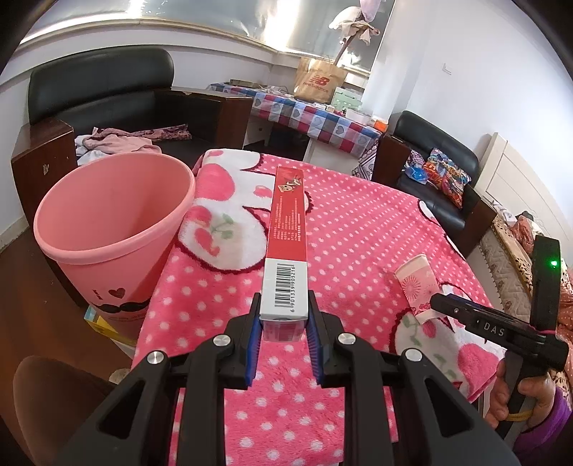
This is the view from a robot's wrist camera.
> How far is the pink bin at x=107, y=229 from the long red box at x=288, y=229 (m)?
Around 0.354 meters.
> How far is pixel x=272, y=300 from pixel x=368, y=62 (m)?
Around 2.193 meters.
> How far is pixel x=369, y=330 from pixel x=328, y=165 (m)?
Around 1.375 meters.
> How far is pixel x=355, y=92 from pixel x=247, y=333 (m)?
Around 2.137 meters.
